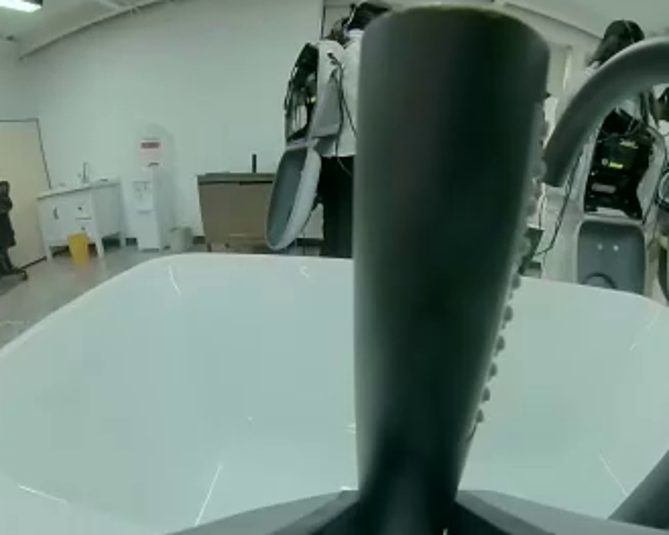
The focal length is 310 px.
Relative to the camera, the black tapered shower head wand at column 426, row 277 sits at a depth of 0.06 m.
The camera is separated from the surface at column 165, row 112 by 3.08 m.
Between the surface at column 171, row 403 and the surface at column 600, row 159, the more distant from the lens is the surface at column 600, row 159.
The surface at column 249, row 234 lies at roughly 2.83 m from the camera.
